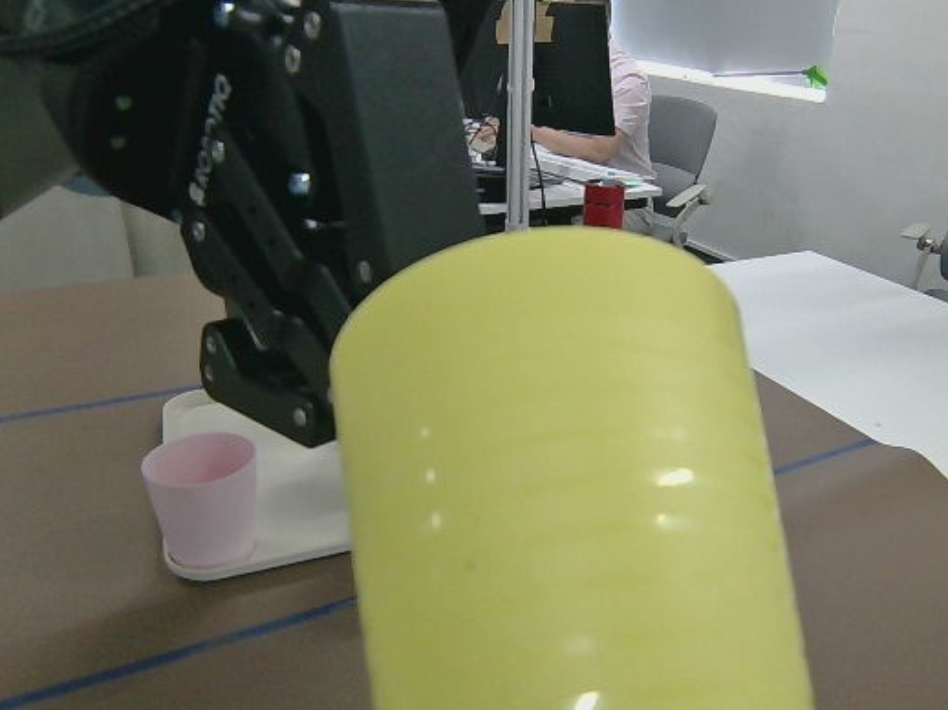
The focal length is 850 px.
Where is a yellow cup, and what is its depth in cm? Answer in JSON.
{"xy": [571, 573], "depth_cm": 11.5}
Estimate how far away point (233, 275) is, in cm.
23.0
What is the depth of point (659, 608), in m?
0.12
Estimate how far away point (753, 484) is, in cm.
13.6
